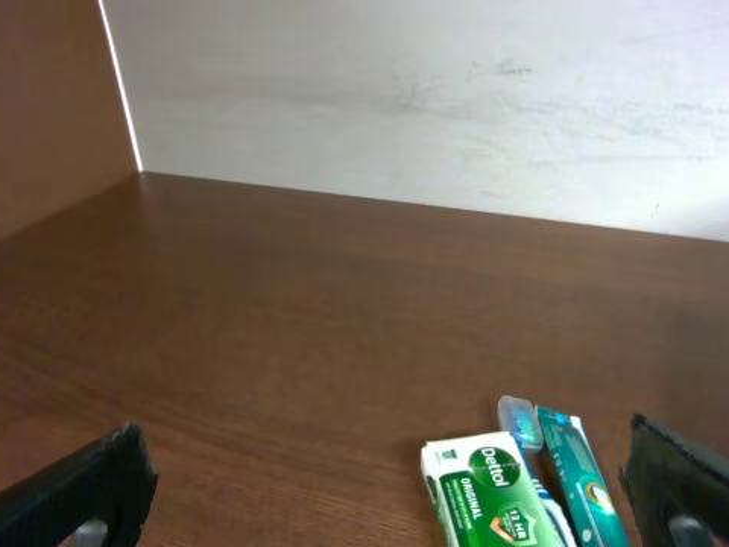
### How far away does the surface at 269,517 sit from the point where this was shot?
27.1cm

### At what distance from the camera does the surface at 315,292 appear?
47.2cm

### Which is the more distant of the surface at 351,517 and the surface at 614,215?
The surface at 614,215

